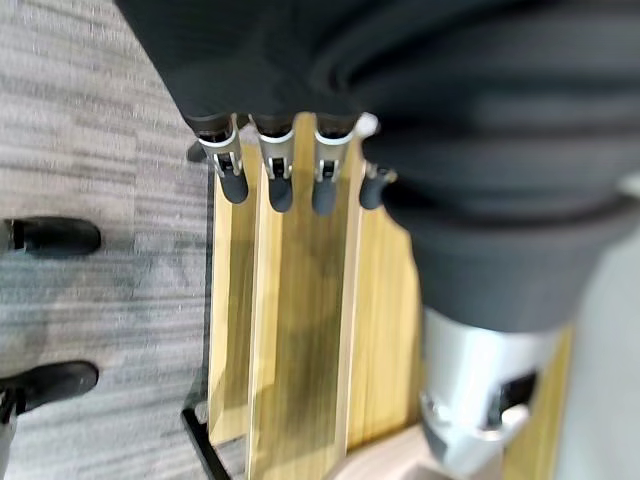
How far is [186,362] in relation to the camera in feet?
2.08

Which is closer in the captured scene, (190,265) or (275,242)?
(275,242)

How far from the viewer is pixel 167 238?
597mm

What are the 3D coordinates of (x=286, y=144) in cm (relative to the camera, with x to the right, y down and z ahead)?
(-1.8, -5.2, 14.3)

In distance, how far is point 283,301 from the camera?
420mm

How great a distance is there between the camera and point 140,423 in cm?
59.6

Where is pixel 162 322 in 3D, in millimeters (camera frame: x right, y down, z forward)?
(-315, 124, 605)

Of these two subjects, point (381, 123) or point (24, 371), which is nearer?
point (381, 123)

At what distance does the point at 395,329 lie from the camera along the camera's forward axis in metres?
0.27

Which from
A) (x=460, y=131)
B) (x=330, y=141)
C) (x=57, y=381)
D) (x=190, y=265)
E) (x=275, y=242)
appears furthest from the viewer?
(x=190, y=265)

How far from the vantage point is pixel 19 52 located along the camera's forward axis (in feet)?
1.51

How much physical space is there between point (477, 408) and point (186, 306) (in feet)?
2.13

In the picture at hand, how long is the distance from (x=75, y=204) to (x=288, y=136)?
549mm

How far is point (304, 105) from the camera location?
0.265 ft

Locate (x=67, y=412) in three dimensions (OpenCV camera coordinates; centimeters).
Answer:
(-44.1, 26.3, 53.1)

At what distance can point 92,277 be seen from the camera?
1.765 ft

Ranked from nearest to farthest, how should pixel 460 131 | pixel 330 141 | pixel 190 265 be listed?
1. pixel 460 131
2. pixel 330 141
3. pixel 190 265

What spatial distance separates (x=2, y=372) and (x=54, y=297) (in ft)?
0.44

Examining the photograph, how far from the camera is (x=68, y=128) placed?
19.77 inches

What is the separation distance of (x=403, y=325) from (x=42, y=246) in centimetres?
53.4

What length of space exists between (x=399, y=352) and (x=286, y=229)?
8.70 inches

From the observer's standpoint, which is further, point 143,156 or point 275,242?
point 143,156

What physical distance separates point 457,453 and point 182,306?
0.64m
